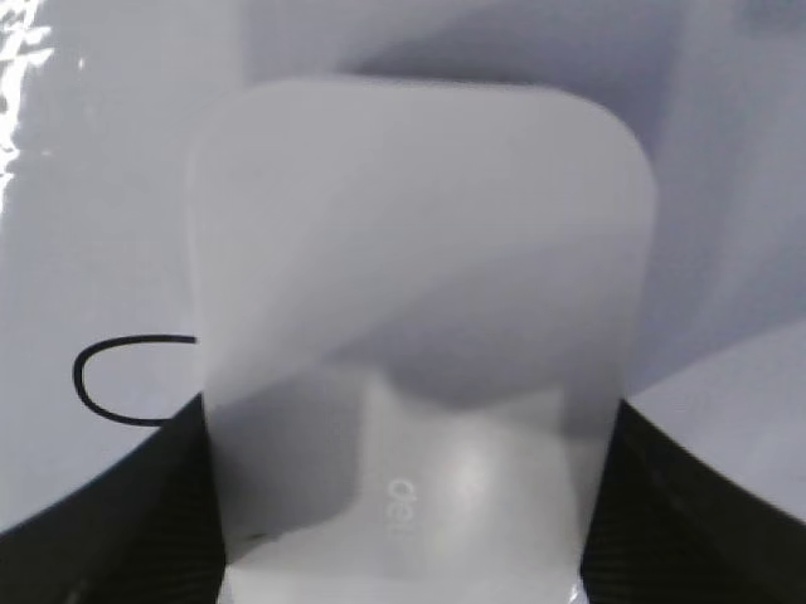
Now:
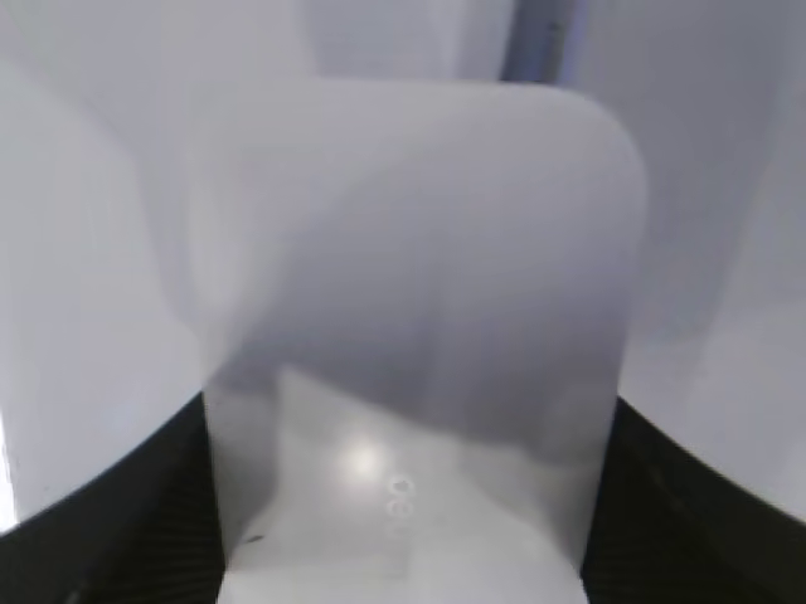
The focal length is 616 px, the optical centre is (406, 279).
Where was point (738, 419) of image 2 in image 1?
out of view
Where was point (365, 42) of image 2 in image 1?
out of view
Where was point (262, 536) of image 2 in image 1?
moved
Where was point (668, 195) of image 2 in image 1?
out of view
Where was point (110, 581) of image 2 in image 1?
on the gripper
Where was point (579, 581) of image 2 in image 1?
moved
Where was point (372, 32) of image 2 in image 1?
out of view
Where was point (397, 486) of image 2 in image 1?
moved
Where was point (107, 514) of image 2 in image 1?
on the gripper
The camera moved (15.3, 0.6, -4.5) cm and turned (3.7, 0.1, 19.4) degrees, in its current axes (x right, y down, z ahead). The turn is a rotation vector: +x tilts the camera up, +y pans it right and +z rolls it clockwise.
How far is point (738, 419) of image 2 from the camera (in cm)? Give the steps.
Same point in image 1: out of view, so can't triangulate
Estimated depth ~ 20.2 cm
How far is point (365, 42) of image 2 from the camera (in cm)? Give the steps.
Same point in image 1: out of view, so can't triangulate
Estimated depth ~ 15.3 cm
